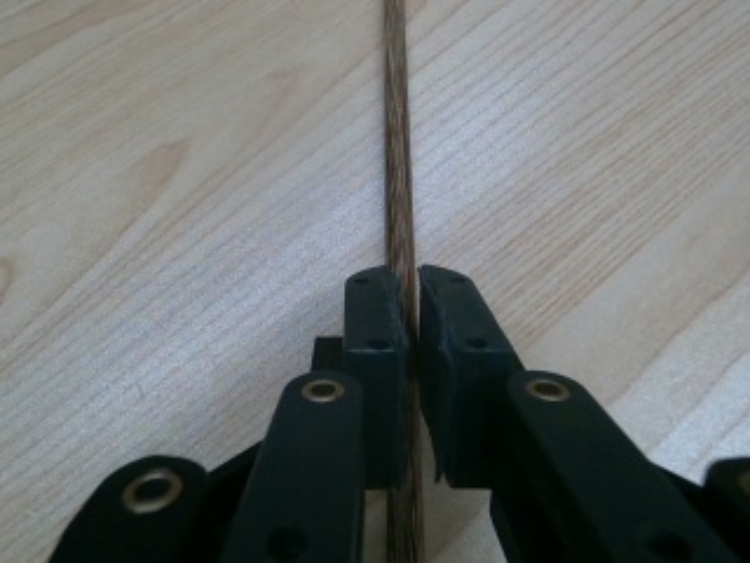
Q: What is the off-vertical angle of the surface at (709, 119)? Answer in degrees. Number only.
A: 90
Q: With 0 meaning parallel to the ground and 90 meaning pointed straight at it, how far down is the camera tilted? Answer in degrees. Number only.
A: 71
